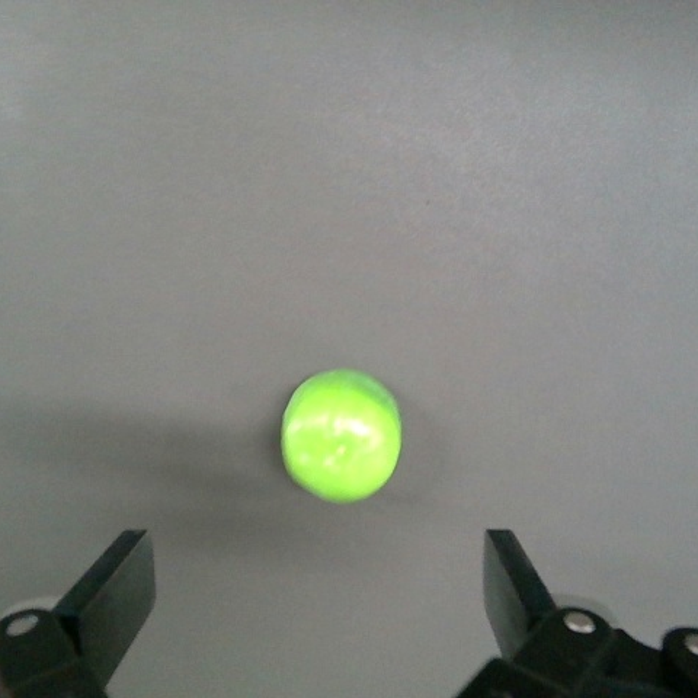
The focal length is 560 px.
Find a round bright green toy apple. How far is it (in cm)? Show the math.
Pixel: (342, 422)
Endpoints: (341, 370), (341, 502)
Size in the image = 502 - 370 = 132 px
Real size ~ 8.0 cm
Depth = focal length * real size / size in the image = 560 * 8.0 / 132 = 33.9 cm
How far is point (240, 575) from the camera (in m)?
0.40
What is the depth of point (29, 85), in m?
0.35
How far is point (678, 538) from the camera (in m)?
0.40
